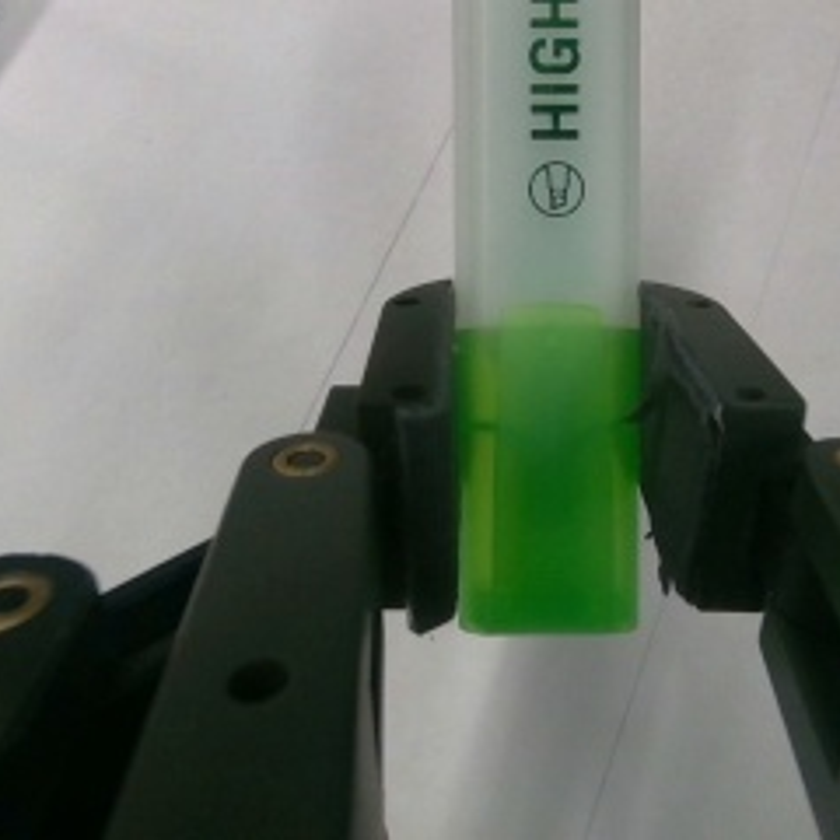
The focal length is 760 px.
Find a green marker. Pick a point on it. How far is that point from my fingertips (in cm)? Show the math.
Where the fingertips would meet: pixel (527, 387), depth ≈ 10.8 cm
Green marker: pixel (547, 50), depth ≈ 9.0 cm
Ahead = object depth − fingertip depth = 9.0 − 10.8 = -1.8 cm
Right of the fingertips ≈ 0.2 cm
Down from the fingertips ≈ -4.0 cm
Straight-line distance = √(ahead² + right² + down²) = √((-1.8)² + 0.2² + (-4.0)²) = 4.4 cm
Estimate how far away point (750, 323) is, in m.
0.185
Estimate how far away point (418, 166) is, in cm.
20.2
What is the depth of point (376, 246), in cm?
19.5
